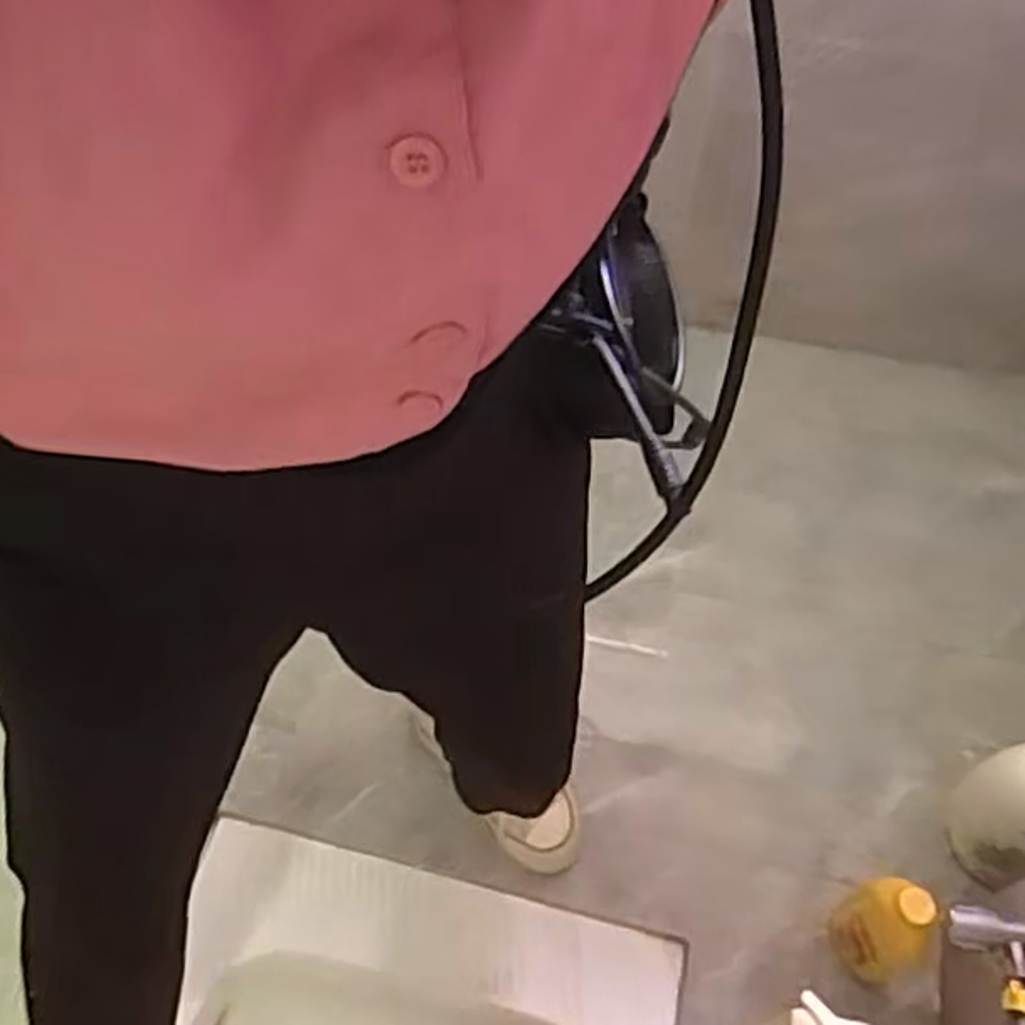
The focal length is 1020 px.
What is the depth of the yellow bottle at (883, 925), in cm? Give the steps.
Edge pixels: (829, 919), (939, 918)
Physical size ≈ 10.4 cm
Apparent size = √((939 - 829)² + (919 - 918)²) = 110 px
Depth = focal length × physical size / apparent size = 1020 × 10.4 / 110 = 96.4 cm
